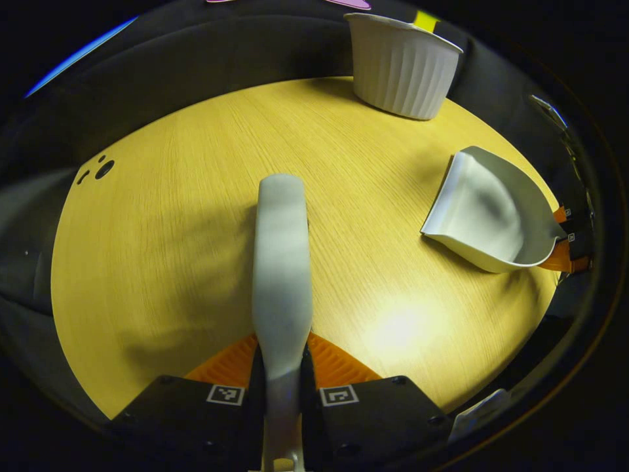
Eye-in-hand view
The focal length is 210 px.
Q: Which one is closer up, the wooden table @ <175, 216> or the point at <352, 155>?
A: wooden table @ <175, 216>
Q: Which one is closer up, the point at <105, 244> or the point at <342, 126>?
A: point at <105, 244>
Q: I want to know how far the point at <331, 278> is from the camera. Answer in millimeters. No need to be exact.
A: 169
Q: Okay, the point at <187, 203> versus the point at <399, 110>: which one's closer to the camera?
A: point at <187, 203>
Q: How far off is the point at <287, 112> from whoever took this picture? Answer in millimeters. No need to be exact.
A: 261
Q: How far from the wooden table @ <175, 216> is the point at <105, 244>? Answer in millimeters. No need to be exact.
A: 117
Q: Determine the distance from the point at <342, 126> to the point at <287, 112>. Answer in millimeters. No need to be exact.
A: 86
